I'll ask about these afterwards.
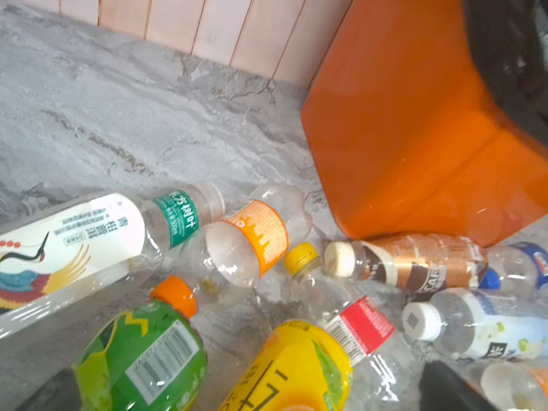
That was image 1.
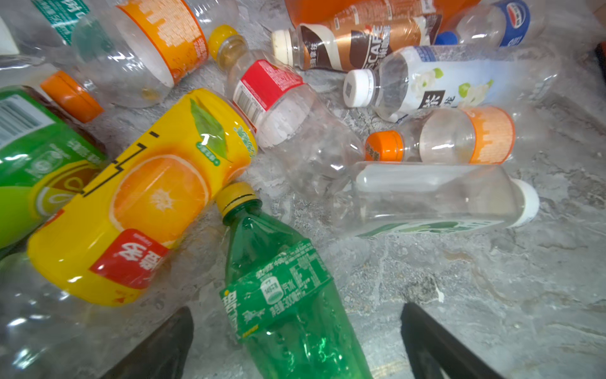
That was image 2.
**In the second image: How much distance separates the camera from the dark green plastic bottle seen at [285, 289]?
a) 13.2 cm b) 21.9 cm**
a

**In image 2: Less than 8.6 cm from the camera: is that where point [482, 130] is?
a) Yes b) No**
b

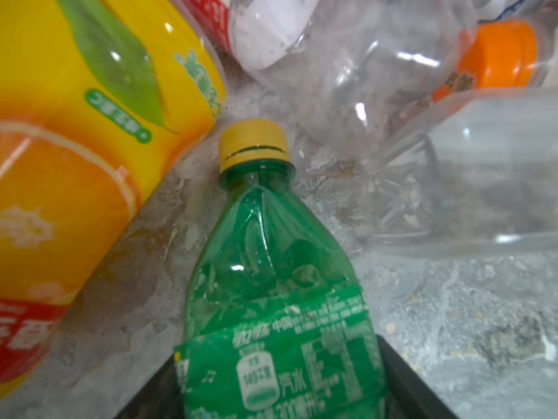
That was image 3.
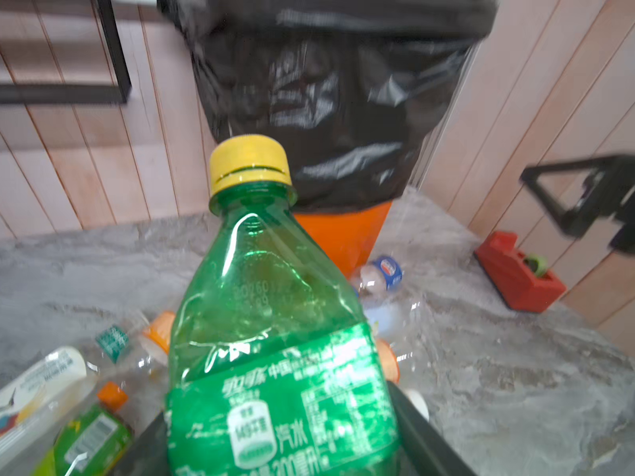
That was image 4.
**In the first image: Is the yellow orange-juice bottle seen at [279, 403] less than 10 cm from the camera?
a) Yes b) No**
b

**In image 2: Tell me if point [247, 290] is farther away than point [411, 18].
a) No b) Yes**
a

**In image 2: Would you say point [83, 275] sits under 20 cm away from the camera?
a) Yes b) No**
a

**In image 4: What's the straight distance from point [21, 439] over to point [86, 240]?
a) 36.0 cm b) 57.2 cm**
a

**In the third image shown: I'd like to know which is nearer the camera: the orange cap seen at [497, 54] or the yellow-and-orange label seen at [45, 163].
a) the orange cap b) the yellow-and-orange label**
b

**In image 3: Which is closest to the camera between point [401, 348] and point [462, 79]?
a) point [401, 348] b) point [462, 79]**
b

